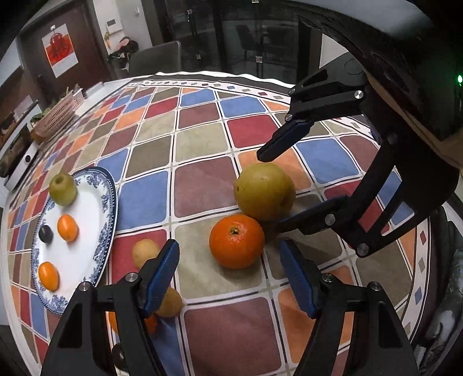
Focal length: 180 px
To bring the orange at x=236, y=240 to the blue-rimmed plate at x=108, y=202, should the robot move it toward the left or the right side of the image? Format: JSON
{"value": "left"}
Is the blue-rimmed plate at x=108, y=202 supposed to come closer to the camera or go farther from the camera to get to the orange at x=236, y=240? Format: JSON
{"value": "closer"}
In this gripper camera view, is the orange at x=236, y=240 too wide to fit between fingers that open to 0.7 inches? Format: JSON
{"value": true}
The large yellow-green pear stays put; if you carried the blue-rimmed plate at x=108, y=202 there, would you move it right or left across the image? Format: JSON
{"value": "right"}
